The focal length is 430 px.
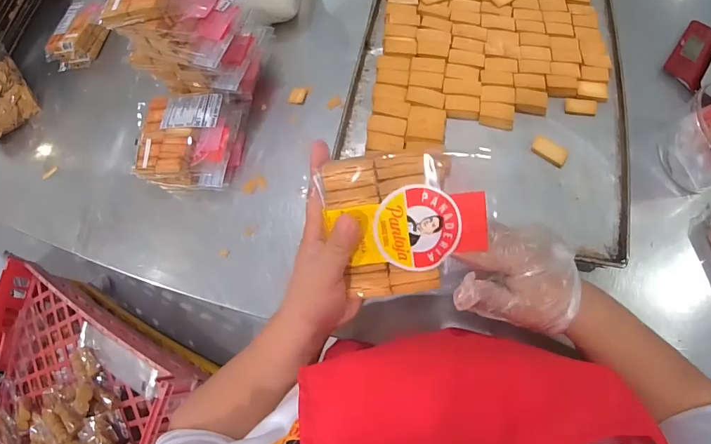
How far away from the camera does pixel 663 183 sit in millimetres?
427

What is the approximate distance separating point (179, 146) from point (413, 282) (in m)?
0.32

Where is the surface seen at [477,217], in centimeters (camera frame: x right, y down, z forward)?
(8.8, -0.3, 30.4)

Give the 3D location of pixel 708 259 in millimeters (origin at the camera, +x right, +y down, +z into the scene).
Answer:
(427, 50, 392)

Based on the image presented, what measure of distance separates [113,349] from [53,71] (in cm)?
69.8

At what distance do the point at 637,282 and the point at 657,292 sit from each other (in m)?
0.03

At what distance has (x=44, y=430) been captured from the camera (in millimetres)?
830

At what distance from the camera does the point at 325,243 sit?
0.30m

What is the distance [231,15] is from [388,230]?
287 mm

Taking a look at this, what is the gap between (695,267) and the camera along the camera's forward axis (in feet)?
1.30

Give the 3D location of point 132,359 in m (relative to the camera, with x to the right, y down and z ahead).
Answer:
(-0.570, 0.354, 0.953)

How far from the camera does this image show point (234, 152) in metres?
0.50

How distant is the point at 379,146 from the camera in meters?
0.43

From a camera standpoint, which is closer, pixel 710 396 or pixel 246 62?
pixel 710 396

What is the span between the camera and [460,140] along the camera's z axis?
1.444 feet

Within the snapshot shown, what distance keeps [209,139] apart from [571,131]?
417 mm

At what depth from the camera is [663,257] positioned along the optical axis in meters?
0.41

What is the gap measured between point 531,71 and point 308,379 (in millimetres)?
396

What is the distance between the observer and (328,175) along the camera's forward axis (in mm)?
311

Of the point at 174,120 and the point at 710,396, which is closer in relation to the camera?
the point at 710,396
